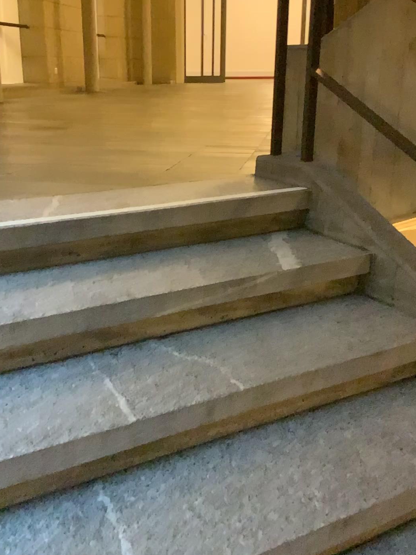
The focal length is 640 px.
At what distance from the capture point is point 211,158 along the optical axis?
2.95 m

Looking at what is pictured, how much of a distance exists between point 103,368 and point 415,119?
1.32 m

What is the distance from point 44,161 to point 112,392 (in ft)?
5.33

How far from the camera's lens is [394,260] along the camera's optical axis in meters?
2.06

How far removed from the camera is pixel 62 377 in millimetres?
1580

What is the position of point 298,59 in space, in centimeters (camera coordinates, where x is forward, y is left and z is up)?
(257, -37, 88)

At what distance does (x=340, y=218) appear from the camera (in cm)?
221

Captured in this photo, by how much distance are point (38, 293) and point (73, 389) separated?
31cm

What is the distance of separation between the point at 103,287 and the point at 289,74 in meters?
1.38

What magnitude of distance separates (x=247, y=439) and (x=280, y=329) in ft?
1.30

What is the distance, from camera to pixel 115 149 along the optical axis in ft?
10.4

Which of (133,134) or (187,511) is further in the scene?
(133,134)

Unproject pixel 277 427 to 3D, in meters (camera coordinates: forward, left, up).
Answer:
(1.66, -0.18, -0.39)

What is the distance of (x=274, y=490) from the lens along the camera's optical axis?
1426mm

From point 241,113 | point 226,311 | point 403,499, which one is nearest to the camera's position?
point 403,499

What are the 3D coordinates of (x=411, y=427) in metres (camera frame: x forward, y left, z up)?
(1.67, -0.53, -0.39)

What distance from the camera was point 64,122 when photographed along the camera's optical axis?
409cm

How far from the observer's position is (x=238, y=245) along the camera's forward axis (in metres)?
2.15

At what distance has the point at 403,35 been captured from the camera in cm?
210

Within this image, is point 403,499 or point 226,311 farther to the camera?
point 226,311

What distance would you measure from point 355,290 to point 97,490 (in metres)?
1.15

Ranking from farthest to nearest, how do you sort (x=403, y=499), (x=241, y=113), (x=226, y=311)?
(x=241, y=113) > (x=226, y=311) > (x=403, y=499)
